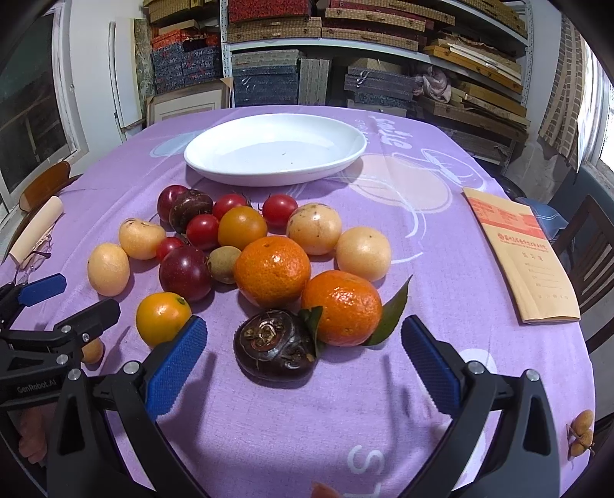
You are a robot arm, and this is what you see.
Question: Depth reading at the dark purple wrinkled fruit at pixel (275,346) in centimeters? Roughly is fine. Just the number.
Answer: 12

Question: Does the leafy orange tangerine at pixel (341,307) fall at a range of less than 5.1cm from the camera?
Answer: No.

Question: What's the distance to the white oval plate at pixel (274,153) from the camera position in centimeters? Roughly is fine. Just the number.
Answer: 32

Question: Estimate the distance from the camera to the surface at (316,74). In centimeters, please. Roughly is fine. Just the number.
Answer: 107

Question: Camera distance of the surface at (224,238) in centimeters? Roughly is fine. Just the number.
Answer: 18

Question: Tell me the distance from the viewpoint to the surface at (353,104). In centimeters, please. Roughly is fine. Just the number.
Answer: 113

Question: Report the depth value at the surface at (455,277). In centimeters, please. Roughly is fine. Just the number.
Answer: 18

